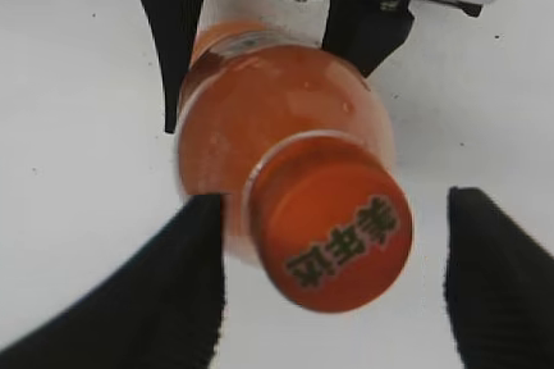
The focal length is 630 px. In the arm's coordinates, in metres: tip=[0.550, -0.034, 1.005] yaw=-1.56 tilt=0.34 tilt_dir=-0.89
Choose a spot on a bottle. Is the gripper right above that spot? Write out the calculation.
Bottle: at (280, 114)
Going straight down, the gripper lands at: (339, 241)
Error right in the image ≈ -0.007 m
Error up in the image ≈ 0.020 m
Image right, in the arm's axes = (cos(yaw), sin(yaw)) = (cos(-1.56), sin(-1.56)) = (0.011, -1.000)
Image up, in the arm's axes = (-sin(yaw), cos(yaw)) = (1.000, 0.011)
Move = error right × image right + error up × image up = -0.007 × (0.011, -1.000) + 0.020 × (1.000, 0.011) = (0.020, 0.007) m
Target = tip + move = (0.550, -0.034) + (0.020, 0.007) = (0.570, -0.027) m
Distance to move = √(0.020² + 0.007²) = 0.021 m
Lined up (within 0.02 m)? 0.021 ≥ 0.02, so no
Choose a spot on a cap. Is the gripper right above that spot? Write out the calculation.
Cap: at (330, 236)
Going straight down, the gripper lands at: (339, 241)
Error right in the image ≈ -0.004 m
Error up in the image ≈ 0.005 m
Image right, in the arm's axes = (cos(yaw), sin(yaw)) = (cos(-1.56), sin(-1.56)) = (0.011, -1.000)
Image up, in the arm's axes = (-sin(yaw), cos(yaw)) = (1.000, 0.011)
Move = error right × image right + error up × image up = -0.004 × (0.011, -1.000) + 0.005 × (1.000, 0.011) = (0.005, 0.004) m
Target = tip + move = (0.550, -0.034) + (0.005, 0.004) = (0.555, -0.030) m
Distance to move = √(0.005² + 0.004²) = 0.006 m
Lined up (within 0.02 m)? 0.006 < 0.02, so yes
